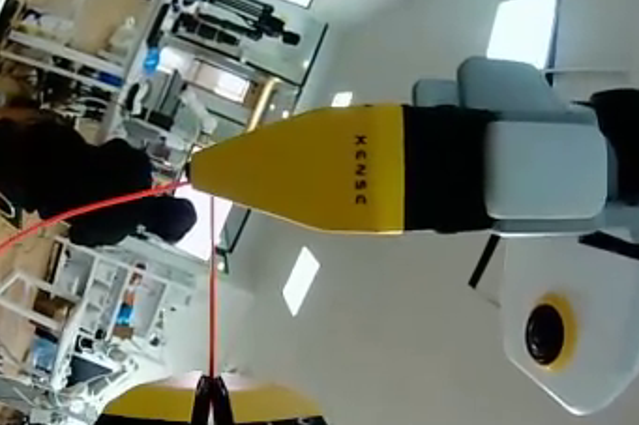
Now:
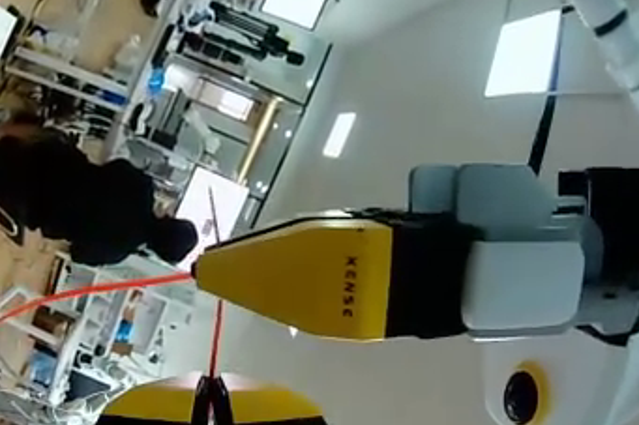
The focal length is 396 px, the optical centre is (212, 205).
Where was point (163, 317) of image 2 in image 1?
[164, 299]
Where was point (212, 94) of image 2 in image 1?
[208, 76]
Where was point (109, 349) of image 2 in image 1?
[110, 333]
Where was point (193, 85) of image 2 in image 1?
[189, 67]
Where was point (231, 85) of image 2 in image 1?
[227, 66]
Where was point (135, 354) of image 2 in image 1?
[136, 338]
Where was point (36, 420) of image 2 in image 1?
[39, 405]
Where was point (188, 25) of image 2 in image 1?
[182, 4]
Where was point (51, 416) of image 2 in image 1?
[53, 401]
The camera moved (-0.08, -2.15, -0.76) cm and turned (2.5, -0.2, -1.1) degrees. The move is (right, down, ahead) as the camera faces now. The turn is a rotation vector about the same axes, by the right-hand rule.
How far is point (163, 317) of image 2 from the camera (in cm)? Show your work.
In image 1: (164, 299)
Lens distortion: small
Without the rotation = (164, 299) rotated by (-2.5, 0.2, 1.1) degrees = (163, 316)
Disparity in y = 316 - 317 = -1 px, too small to triangulate
Depth by eye ≈ 470.8 cm
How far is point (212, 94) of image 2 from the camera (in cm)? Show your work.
In image 1: (208, 76)
Lens distortion: small
Without the rotation = (208, 76) rotated by (-2.5, 0.2, 1.1) degrees = (212, 95)
Disparity in y = 95 - 94 = 1 px, too small to triangulate
Depth by eye ≈ 605.9 cm
